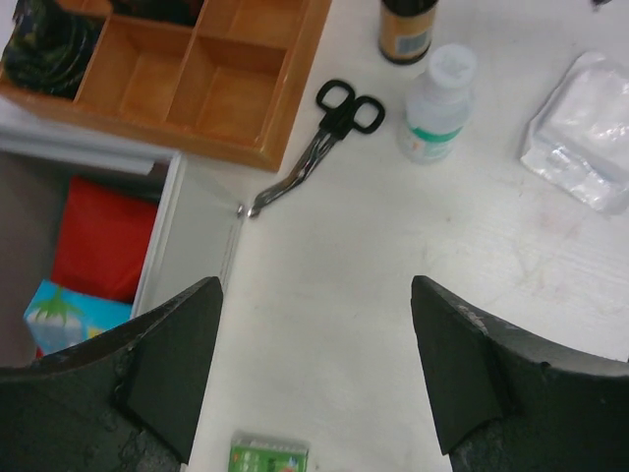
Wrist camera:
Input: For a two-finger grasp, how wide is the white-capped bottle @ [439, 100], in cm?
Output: 4.3
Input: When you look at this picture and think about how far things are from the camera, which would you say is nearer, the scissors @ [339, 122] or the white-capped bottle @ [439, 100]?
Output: white-capped bottle
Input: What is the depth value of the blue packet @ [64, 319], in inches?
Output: 9.4
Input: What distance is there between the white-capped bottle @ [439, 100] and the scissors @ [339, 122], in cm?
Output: 11.0
